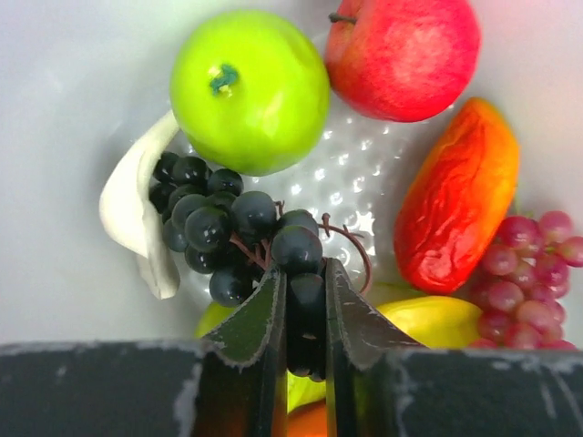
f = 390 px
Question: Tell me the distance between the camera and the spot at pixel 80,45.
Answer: Approximately 0.156 m.

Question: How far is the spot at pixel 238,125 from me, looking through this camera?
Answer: It's 0.171 m away.

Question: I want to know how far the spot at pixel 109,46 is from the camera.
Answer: Estimated at 0.168 m.

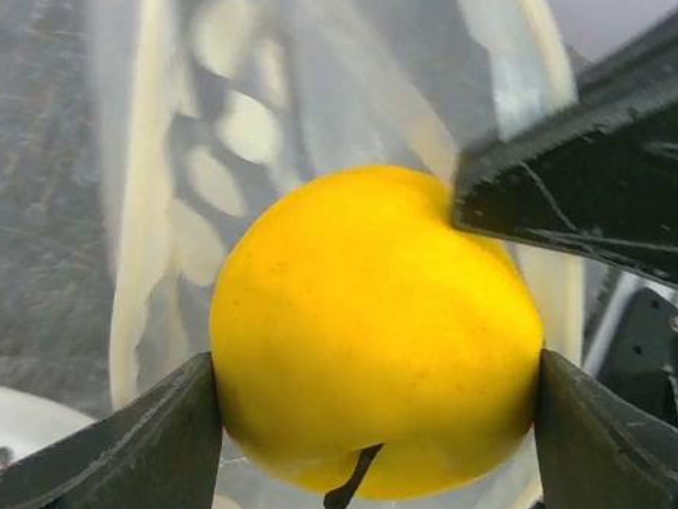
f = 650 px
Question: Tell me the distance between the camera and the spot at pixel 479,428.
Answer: Approximately 0.126 m.

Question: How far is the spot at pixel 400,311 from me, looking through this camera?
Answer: It's 0.122 m away.

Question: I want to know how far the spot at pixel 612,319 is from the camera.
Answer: Estimated at 0.430 m.

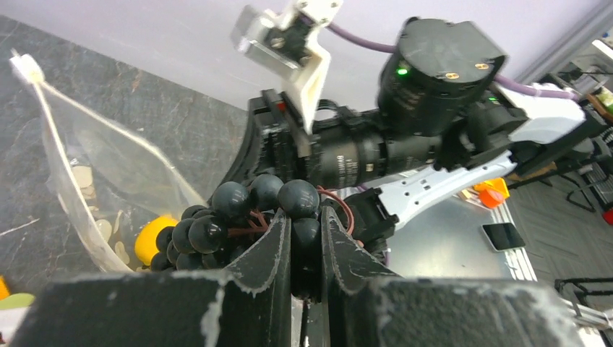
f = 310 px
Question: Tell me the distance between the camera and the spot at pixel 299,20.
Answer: Approximately 0.165 m.

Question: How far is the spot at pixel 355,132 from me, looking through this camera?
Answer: It's 0.225 m away.

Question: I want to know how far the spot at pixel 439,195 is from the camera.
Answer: Estimated at 0.441 m.

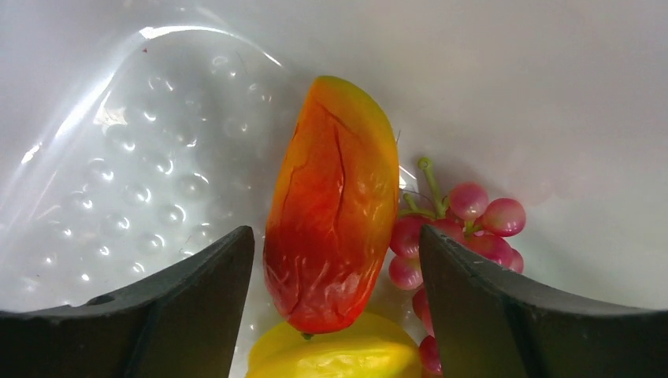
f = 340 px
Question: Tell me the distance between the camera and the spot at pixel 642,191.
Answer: Approximately 0.212 m.

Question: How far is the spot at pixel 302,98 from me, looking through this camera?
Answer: It's 0.160 m away.

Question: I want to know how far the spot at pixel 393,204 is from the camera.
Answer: Estimated at 0.137 m.

